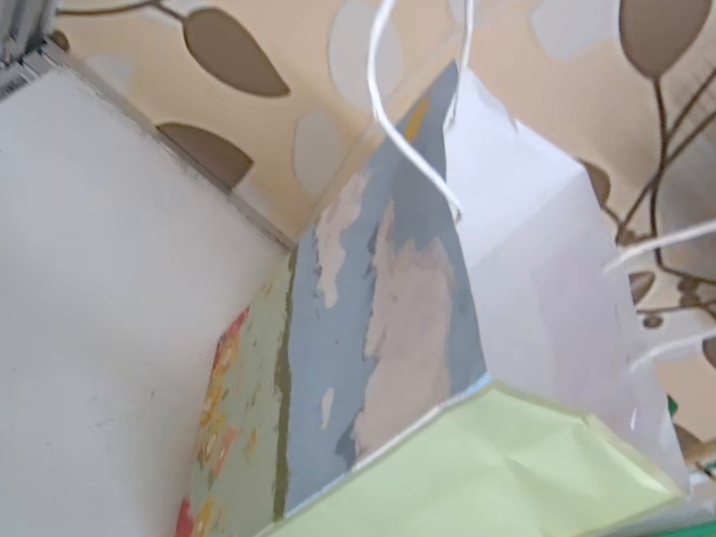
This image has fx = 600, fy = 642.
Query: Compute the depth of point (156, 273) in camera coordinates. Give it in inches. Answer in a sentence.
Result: In this image, the depth of point (156, 273) is roughly 19.2 in.
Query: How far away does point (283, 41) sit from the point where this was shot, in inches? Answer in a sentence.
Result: From the viewpoint of this photo, point (283, 41) is 22.4 in away.
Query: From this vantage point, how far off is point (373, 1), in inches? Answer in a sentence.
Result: The photo places point (373, 1) at a depth of 21.3 in.
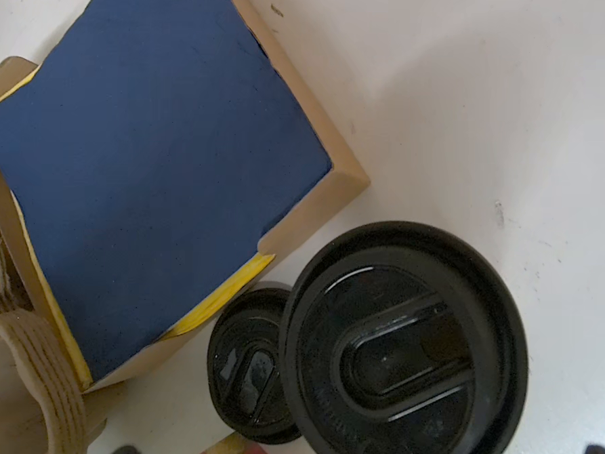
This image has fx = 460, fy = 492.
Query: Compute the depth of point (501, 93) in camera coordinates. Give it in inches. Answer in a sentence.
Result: In this image, the depth of point (501, 93) is roughly 9.6 in.
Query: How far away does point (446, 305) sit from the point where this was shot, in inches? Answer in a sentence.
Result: From the viewpoint of this photo, point (446, 305) is 5.5 in away.
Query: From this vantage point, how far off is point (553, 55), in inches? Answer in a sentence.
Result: The photo places point (553, 55) at a depth of 9.2 in.
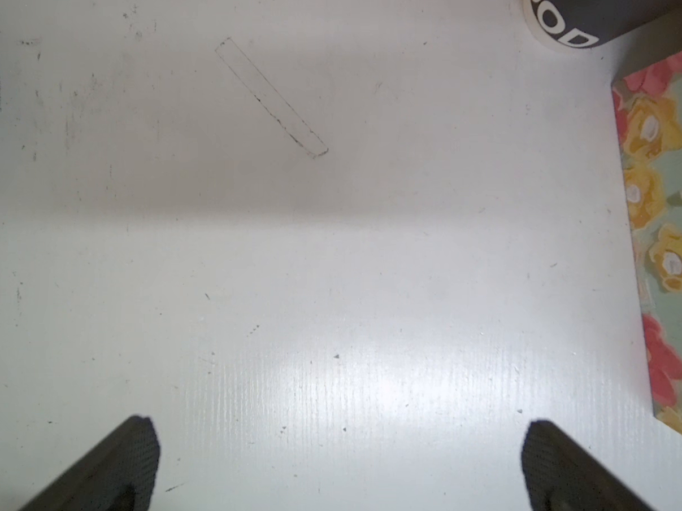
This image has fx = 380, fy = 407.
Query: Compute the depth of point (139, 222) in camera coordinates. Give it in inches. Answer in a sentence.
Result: In this image, the depth of point (139, 222) is roughly 9.3 in.
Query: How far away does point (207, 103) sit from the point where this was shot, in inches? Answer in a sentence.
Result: From the viewpoint of this photo, point (207, 103) is 9.1 in away.
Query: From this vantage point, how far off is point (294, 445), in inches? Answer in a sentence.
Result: The photo places point (294, 445) at a depth of 9.9 in.
